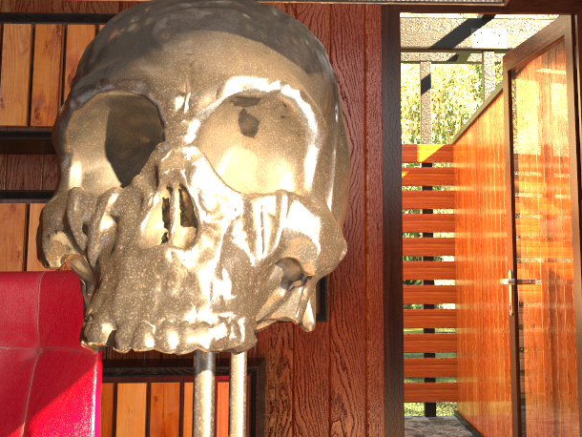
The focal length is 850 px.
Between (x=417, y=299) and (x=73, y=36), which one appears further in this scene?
(x=417, y=299)

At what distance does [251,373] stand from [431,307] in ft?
12.2

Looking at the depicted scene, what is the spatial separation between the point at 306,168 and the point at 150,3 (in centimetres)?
9

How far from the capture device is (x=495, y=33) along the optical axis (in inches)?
202

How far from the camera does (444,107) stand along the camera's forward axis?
1086 cm

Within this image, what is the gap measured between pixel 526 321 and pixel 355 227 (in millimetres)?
955

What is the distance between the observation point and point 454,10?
286 cm

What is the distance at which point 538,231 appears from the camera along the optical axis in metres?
3.21

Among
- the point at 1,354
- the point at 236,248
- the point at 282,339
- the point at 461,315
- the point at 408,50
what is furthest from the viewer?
the point at 461,315

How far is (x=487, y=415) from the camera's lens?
489 cm

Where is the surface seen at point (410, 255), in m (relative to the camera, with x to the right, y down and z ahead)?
(0.86, 0.26, 6.04)

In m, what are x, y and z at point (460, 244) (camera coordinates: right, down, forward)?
(1.17, 0.18, 5.81)

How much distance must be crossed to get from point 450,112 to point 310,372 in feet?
29.5

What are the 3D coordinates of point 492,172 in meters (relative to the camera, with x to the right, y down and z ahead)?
(1.13, -0.26, 4.66)

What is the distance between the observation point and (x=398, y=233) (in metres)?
2.81

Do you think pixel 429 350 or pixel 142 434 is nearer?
pixel 142 434

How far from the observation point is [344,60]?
287 centimetres

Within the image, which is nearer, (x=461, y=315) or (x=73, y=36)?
(x=73, y=36)

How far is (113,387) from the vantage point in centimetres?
250

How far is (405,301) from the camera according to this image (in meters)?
6.02

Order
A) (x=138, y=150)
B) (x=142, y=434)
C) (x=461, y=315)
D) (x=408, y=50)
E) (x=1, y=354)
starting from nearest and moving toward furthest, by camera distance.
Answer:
(x=138, y=150) < (x=1, y=354) < (x=142, y=434) < (x=408, y=50) < (x=461, y=315)

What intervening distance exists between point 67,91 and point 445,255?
393 cm

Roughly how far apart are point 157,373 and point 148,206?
231 centimetres
